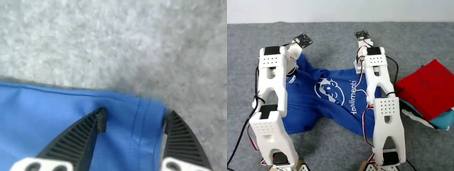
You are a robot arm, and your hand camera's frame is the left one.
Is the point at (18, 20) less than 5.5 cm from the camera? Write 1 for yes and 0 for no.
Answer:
0
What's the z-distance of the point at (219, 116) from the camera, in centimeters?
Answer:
12.7 cm
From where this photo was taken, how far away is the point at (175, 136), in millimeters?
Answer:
96 mm
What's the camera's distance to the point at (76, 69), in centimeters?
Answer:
12.7 cm
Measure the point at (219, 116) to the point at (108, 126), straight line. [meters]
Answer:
0.088 m
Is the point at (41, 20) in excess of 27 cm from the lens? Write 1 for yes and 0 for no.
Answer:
0
